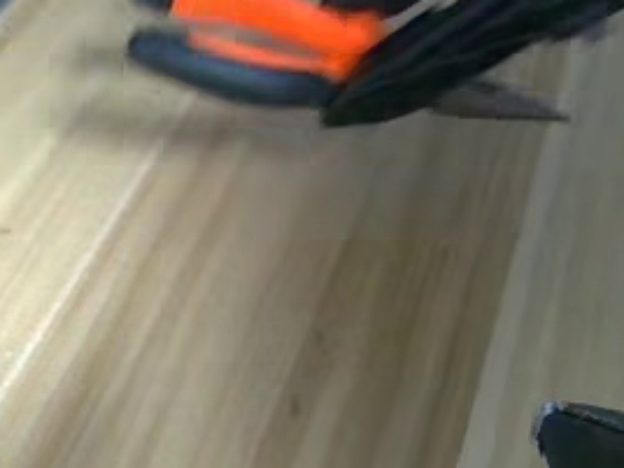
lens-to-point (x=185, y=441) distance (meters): 0.272
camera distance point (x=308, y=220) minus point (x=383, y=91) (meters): 0.056
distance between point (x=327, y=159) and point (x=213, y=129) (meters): 0.046
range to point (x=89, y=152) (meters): 0.349
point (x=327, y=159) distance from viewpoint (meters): 0.364
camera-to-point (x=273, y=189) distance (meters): 0.349
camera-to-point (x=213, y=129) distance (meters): 0.367
